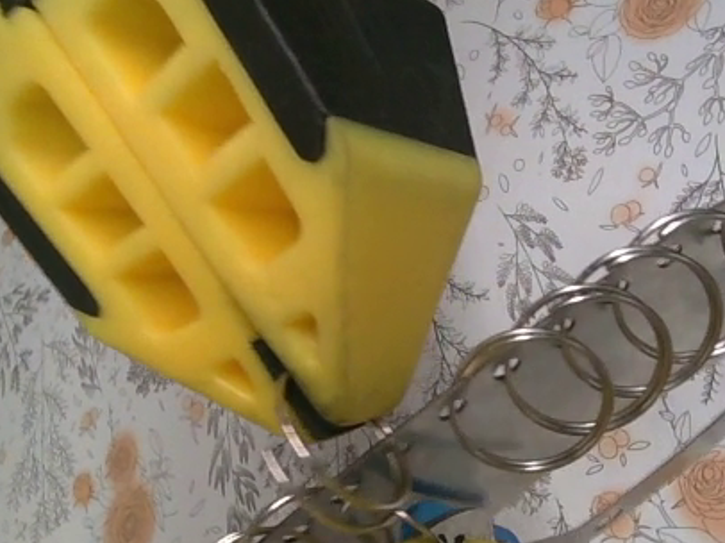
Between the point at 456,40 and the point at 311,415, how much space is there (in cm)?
34.1

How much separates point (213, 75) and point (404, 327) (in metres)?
0.039

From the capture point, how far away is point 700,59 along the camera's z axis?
11.71 inches

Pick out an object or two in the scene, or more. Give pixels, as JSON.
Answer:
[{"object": "keyring", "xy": [700, 275]}, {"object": "blue key", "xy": [441, 517]}]

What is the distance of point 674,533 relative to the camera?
0.776 feet

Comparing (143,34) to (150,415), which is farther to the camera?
(150,415)

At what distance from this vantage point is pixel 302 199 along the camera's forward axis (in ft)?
0.260

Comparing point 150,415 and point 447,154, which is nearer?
point 447,154

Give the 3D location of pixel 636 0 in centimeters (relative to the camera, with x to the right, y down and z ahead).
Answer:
(13.1, -13.0, 32.9)

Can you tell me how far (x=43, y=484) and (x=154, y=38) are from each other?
468 mm

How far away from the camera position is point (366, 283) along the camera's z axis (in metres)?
0.084

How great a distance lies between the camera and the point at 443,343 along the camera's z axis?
0.326m

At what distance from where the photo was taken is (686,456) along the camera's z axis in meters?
0.239

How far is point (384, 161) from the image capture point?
8.0 cm

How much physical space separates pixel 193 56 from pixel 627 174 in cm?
25.8

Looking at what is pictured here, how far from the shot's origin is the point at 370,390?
0.091 m

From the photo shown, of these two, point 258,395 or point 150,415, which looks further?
point 150,415

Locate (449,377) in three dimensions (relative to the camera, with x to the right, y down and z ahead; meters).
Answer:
(0.040, 0.049, 0.318)
